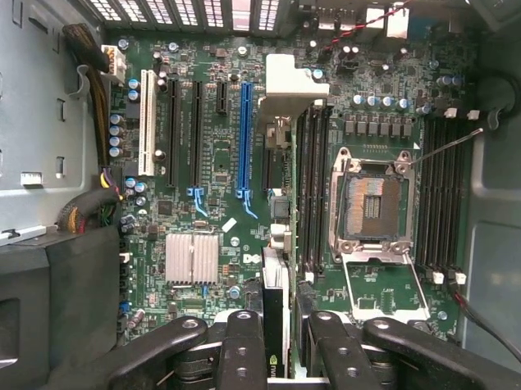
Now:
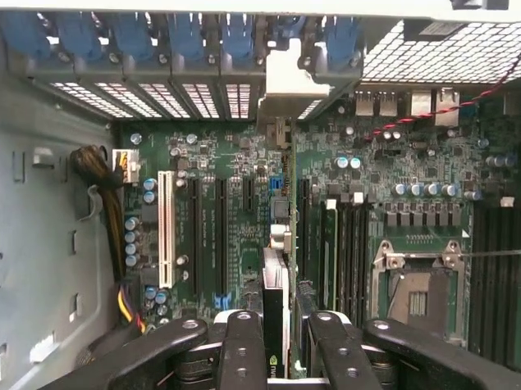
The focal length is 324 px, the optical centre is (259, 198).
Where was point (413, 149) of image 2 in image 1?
[371, 67]
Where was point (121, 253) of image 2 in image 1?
[105, 142]
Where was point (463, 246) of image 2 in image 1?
[414, 156]
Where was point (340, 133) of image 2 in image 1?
[306, 49]
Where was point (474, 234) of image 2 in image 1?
[424, 146]
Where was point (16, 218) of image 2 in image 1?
[13, 54]
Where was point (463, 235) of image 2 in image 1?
[415, 147]
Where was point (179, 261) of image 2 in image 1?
[157, 153]
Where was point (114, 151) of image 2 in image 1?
[103, 46]
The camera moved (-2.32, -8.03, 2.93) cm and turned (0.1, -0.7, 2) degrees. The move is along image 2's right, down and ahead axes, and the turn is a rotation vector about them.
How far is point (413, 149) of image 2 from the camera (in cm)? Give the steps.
Same point in image 1: (371, 67)
Lens distortion: small
With the camera's turn undone = (371, 67) rotated by (-0.1, 0.7, -2) degrees = (371, 63)
Parallax in y = 63 - 149 = -86 px
Pixels from centre = 63 - 198 = -135 px
Depth = (focal length * move down - pixels from centre * move ahead) / parallax = (324 * (-8.03) - (-135) * 2.93) / (-86) = (-2601.72 - (-395.55)) / (-86) = -2206.17 / (-86) = 25.7 cm
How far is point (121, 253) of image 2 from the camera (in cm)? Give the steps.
Same point in image 1: (105, 142)
Lens distortion: small
With the camera's turn undone = (105, 142) rotated by (-0.1, 0.7, -2) degrees = (108, 148)
Parallax in y = 148 - 253 = -105 px
Pixels from centre = 148 - 198 = -50 px
Depth = (focal length * move down - pixels from centre * move ahead) / parallax = (324 * (-8.03) - (-50) * 2.93) / (-105) = (-2601.72 - (-146.5)) / (-105) = -2455.22 / (-105) = 23.4 cm
